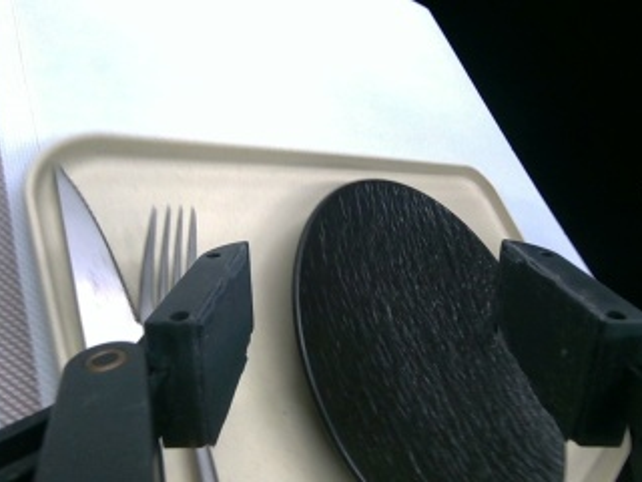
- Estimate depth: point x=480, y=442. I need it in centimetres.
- Its depth is about 23.5 centimetres.
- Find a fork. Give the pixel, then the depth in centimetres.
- x=165, y=250, 19.5 centimetres
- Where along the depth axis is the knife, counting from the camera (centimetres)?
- Its depth is about 17.3 centimetres.
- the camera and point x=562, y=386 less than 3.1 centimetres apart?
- No.
